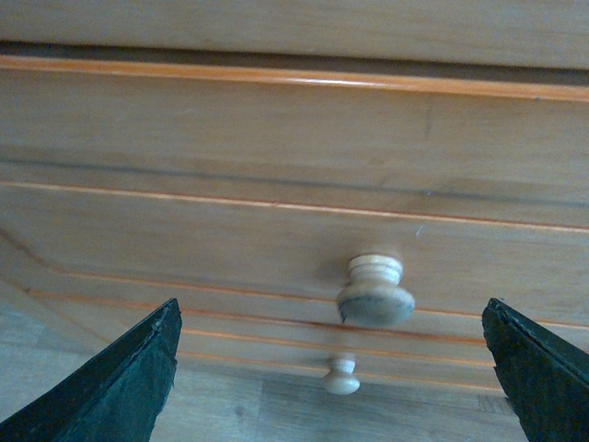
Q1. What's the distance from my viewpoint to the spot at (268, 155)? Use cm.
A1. It's 8.7 cm away.

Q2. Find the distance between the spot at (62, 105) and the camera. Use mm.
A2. Close to 81 mm.

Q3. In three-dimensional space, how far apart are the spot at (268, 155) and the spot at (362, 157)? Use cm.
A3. ~2.2 cm

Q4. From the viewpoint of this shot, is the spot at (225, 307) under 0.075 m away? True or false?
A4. False

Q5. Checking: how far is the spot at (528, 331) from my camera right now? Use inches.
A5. That's 3.2 in.

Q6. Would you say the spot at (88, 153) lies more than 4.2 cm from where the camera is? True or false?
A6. True

